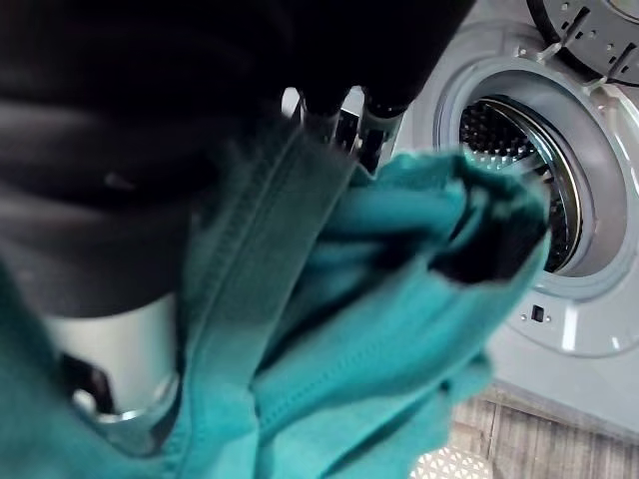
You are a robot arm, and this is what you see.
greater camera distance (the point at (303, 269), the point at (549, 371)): the point at (549, 371)
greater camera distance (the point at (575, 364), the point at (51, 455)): the point at (575, 364)
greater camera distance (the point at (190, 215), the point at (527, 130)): the point at (527, 130)
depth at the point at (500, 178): 11.4 cm
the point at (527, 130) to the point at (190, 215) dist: 67.5 cm
